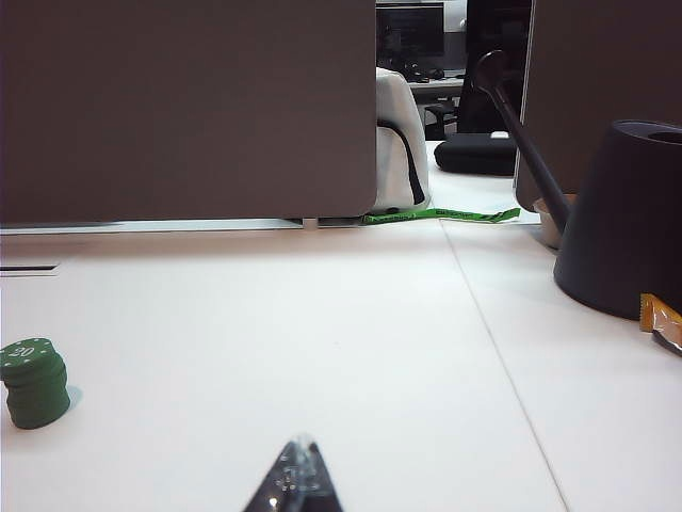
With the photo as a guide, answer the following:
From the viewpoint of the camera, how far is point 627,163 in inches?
17.86

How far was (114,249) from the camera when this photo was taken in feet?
2.264

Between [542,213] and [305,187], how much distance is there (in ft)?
1.084

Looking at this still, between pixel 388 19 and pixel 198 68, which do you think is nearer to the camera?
pixel 198 68

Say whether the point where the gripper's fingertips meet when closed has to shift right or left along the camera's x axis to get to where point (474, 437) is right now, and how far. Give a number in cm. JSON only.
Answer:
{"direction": "right", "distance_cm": 9.7}

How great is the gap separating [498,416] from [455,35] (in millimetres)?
3820

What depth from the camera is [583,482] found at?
300 mm

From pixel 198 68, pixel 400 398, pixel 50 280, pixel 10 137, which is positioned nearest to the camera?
pixel 400 398

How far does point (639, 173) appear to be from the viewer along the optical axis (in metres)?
0.445

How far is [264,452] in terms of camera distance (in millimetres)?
330

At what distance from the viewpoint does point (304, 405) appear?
1.220 ft

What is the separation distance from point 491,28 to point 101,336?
2.816 metres

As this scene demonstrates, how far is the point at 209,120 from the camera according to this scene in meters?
0.667

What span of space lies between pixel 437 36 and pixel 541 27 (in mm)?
3275

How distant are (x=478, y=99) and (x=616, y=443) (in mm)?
2708

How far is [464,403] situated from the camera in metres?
0.369

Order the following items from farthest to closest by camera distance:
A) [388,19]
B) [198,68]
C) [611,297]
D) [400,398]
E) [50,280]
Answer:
1. [388,19]
2. [198,68]
3. [50,280]
4. [611,297]
5. [400,398]

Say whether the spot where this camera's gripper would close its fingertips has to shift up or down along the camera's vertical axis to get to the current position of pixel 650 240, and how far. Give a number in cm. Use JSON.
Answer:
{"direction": "up", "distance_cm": 5.0}

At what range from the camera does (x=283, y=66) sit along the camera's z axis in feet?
2.087

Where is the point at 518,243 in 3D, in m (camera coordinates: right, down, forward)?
(0.233, -0.015, 0.660)

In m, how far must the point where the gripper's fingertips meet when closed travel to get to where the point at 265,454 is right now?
0.256

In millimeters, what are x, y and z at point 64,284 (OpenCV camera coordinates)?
(-342, 36, 589)

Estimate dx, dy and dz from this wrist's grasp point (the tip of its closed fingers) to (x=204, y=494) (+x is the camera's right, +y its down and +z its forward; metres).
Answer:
(-0.079, 0.110, 0.204)

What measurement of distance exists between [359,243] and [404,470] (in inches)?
15.58

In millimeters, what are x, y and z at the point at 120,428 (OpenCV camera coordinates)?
(-166, 127, 357)

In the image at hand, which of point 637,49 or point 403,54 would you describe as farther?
point 403,54

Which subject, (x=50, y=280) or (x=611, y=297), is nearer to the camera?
(x=611, y=297)
